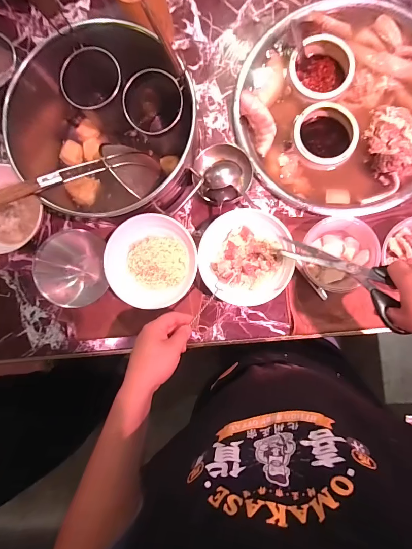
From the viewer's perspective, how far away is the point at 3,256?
27.79 inches

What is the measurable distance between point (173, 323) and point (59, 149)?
1.820 feet

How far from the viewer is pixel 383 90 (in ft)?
2.017

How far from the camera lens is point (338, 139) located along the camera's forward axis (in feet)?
2.140

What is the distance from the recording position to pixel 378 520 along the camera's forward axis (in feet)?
0.657

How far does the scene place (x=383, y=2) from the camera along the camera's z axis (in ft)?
2.029

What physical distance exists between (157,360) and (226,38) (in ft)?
2.214

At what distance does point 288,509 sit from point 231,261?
40.7 cm

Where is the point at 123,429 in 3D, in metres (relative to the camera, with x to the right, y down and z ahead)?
(-0.106, 0.203, 0.394)

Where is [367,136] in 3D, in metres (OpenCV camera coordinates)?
(0.320, -0.270, 0.597)

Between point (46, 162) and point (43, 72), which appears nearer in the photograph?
point (43, 72)

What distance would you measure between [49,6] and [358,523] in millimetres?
809

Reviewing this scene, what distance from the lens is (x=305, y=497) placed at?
233 mm

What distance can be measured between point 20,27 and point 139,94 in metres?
0.306

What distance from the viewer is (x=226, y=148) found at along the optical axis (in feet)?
1.957

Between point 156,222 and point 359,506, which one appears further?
point 156,222

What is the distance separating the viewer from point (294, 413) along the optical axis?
0.312 meters

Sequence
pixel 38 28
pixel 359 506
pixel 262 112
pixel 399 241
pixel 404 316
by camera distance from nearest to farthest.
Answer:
pixel 359 506
pixel 404 316
pixel 399 241
pixel 262 112
pixel 38 28

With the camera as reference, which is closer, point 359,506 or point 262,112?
point 359,506

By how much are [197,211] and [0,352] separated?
1.712 feet

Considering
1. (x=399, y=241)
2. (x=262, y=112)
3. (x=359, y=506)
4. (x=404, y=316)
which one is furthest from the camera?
(x=262, y=112)

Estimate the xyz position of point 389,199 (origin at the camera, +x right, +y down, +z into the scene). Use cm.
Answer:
(36.8, -14.7, 59.6)

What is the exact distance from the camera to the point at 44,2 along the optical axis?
54.8 centimetres
